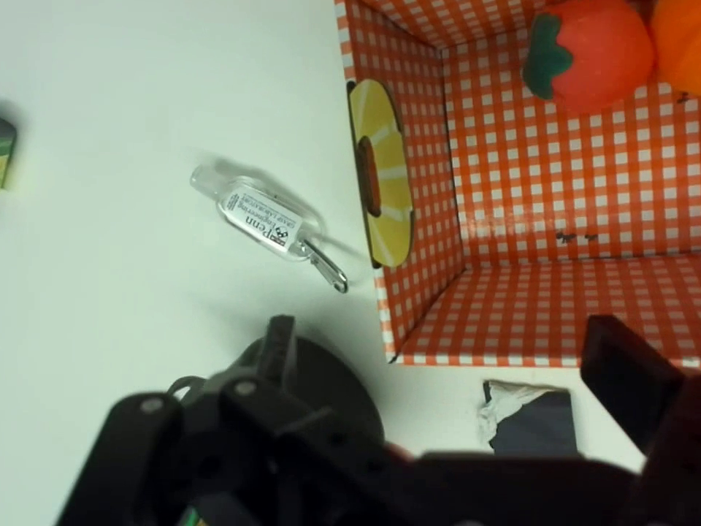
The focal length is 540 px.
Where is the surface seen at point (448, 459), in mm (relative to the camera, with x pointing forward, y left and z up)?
(97, -18, -35)

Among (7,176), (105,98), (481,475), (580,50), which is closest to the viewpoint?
(481,475)

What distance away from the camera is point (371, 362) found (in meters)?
0.37

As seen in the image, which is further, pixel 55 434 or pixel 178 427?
pixel 55 434

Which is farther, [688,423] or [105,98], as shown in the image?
[105,98]

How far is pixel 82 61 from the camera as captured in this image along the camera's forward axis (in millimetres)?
417

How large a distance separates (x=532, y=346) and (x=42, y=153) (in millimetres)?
426

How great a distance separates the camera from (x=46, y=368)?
1.648ft

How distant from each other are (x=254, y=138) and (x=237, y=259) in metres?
0.09

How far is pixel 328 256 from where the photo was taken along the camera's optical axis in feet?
1.20

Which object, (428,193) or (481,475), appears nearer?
(481,475)

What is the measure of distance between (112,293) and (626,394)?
16.43 inches

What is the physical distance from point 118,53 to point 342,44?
0.25 metres

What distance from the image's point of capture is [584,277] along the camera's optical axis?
0.29 m

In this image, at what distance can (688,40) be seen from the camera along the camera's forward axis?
237mm

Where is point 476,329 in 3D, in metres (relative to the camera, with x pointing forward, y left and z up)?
(0.262, -0.061, -0.032)

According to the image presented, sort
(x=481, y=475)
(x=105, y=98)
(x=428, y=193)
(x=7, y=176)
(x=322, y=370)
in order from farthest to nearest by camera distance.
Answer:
(x=7, y=176) → (x=105, y=98) → (x=322, y=370) → (x=428, y=193) → (x=481, y=475)

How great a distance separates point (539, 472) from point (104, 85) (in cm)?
42.9

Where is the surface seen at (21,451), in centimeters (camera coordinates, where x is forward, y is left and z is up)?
(54.2, 33.9, -19.4)

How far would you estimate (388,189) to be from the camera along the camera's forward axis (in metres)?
0.24

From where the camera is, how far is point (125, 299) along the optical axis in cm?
44.8

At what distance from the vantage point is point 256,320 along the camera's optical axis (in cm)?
40.2

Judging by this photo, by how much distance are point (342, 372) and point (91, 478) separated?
0.28 meters
